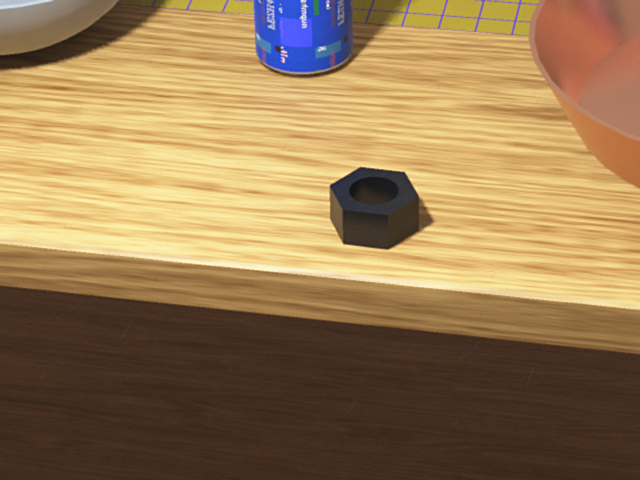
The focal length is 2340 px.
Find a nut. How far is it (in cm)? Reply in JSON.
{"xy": [374, 208], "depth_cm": 111.6}
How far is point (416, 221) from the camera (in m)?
1.131
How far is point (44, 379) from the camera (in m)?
2.117
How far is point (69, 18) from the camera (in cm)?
124.0
